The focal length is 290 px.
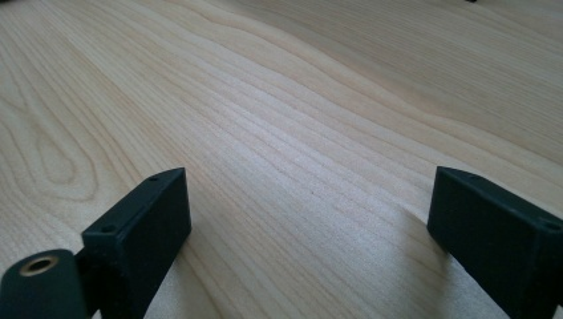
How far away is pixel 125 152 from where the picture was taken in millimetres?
147

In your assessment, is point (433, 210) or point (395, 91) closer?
point (433, 210)

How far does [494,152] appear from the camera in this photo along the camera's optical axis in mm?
149

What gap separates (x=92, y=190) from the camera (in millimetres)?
135

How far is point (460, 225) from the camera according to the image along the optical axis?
0.08 metres

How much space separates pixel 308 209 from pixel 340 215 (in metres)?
0.01

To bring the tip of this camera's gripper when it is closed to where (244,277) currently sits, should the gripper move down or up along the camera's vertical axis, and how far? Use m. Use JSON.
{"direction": "down", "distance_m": 0.040}

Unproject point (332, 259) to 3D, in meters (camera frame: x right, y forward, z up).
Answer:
(0.021, 0.117, -0.041)

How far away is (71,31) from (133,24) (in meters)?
0.04

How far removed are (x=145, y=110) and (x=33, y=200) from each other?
0.220ft

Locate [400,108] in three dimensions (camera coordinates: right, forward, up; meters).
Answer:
(0.069, 0.167, 0.029)

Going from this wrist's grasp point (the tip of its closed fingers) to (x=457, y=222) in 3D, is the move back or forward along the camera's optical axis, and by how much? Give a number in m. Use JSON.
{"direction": "back", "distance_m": 0.027}

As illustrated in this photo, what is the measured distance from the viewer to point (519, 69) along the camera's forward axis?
0.619ft

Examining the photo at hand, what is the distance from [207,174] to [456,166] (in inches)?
4.85

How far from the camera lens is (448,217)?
8.9 centimetres

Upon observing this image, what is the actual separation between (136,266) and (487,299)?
0.11 m

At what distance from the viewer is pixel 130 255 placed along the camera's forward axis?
0.06 meters

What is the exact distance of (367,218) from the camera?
0.420ft

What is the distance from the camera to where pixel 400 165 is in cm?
14.4

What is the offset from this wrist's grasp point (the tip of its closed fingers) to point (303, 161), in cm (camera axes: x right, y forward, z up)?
(0.2, 3.3, 0.5)

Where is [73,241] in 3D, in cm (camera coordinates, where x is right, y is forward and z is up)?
(-7.3, 10.1, -2.9)

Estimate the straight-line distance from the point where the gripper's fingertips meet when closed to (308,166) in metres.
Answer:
0.03

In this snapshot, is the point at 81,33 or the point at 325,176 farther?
the point at 81,33

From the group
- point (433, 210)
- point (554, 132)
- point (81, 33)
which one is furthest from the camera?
point (81, 33)

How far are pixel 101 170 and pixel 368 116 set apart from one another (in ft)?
0.47

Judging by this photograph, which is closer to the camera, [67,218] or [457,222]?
[457,222]

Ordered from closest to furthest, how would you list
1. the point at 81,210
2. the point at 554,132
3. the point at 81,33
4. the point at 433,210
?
the point at 433,210 < the point at 81,210 < the point at 554,132 < the point at 81,33
